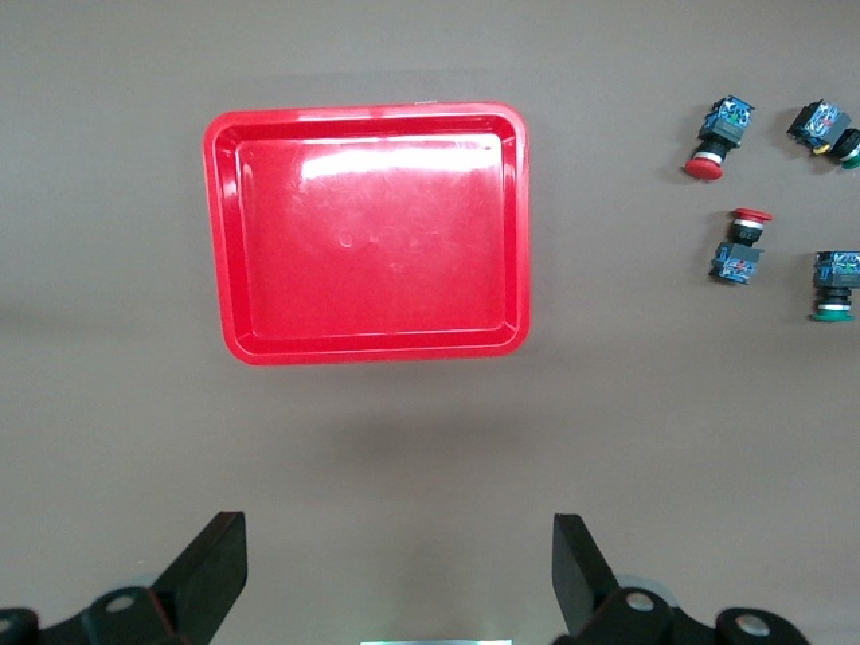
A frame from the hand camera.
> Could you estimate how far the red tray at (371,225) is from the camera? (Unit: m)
Approximately 0.564 meters.
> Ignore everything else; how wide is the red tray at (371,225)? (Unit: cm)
Just about 32.5 centimeters.
